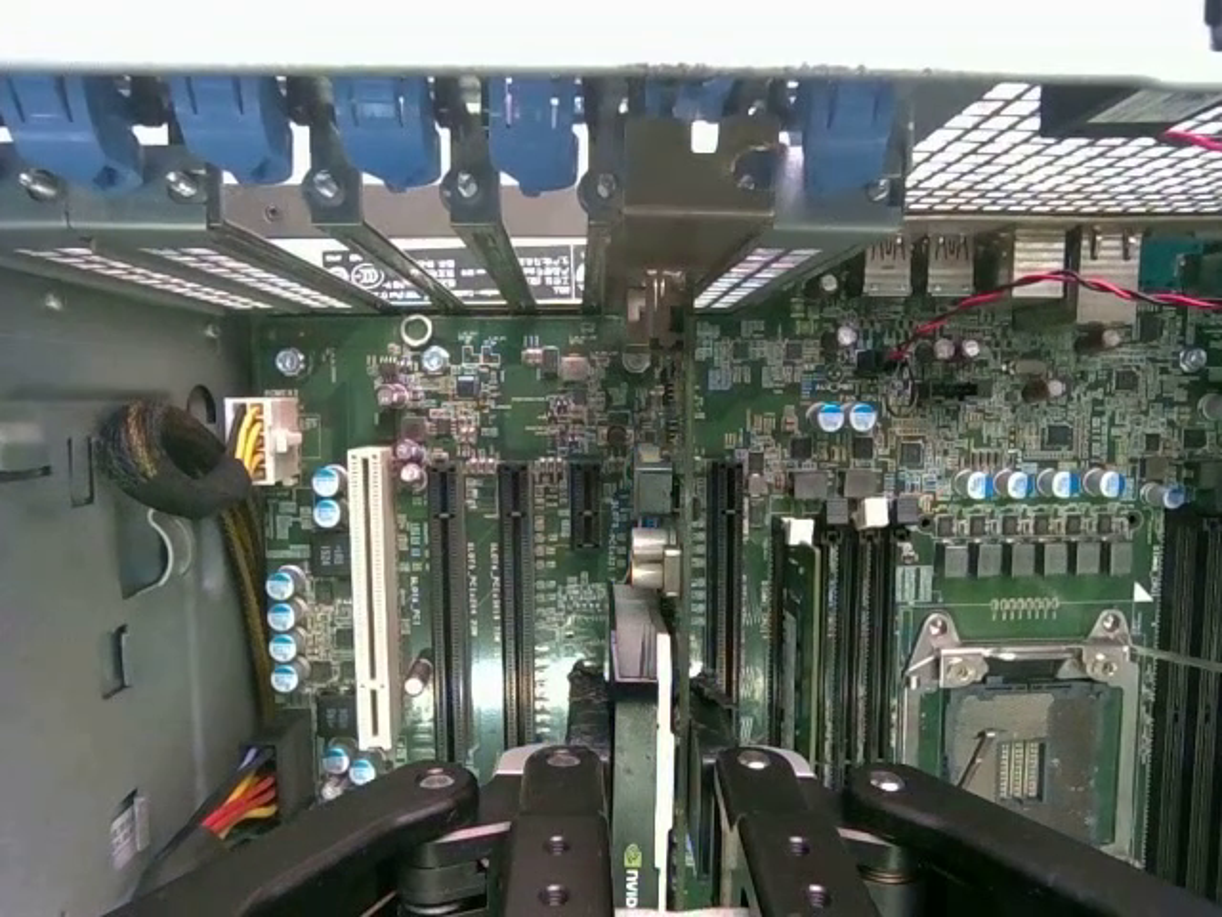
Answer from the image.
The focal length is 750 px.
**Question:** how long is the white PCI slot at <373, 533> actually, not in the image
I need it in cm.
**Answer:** About 8.6 centimetres, I think.

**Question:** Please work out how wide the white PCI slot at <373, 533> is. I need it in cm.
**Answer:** It's about 1.3 centimetres across.

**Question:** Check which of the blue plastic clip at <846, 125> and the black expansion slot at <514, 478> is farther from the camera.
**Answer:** The black expansion slot, I'd say.

